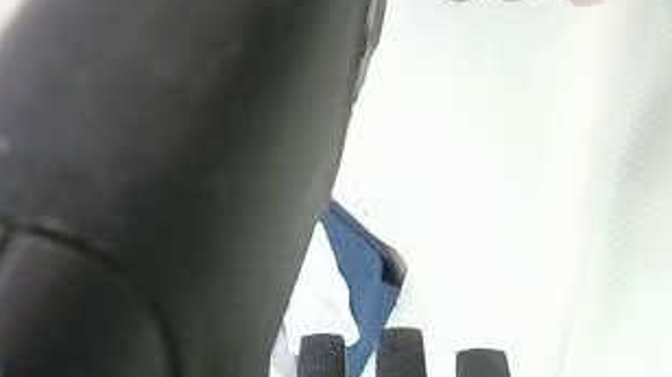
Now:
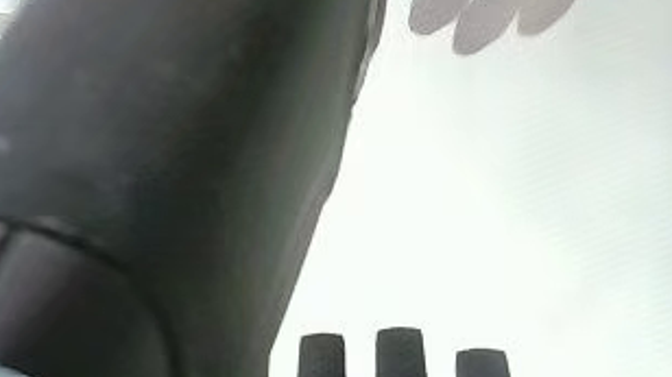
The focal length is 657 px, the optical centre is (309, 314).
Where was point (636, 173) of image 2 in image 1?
out of view
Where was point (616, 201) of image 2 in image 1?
out of view
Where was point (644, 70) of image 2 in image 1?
out of view
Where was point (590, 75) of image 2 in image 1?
out of view
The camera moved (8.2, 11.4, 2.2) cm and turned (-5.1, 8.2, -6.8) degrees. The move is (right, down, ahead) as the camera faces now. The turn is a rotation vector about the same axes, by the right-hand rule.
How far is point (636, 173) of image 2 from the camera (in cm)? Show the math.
Match in image 1: out of view, so can't triangulate
Depth by eye ≈ 33.2 cm
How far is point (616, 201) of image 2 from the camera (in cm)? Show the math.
Match in image 1: out of view, so can't triangulate
Depth by eye ≈ 33.3 cm
